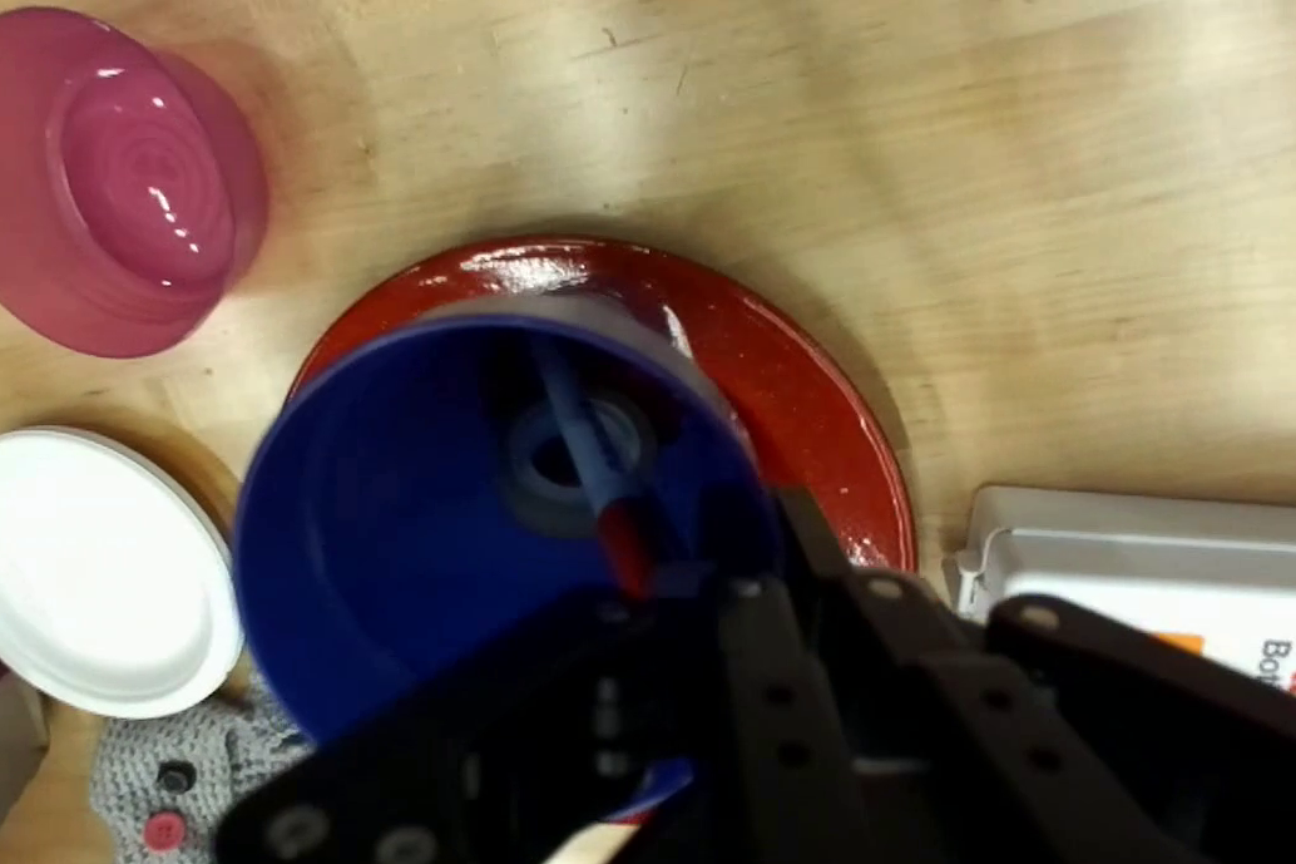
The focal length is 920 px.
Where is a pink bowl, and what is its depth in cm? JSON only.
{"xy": [93, 151], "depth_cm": 35.5}
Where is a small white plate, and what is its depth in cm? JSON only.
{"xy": [82, 549], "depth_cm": 42.8}
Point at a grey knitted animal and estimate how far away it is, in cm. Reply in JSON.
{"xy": [182, 763], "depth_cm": 44.2}
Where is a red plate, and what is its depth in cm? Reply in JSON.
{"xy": [817, 437], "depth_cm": 32.0}
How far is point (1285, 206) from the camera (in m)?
0.282
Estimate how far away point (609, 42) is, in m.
0.303
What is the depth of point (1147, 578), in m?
0.272
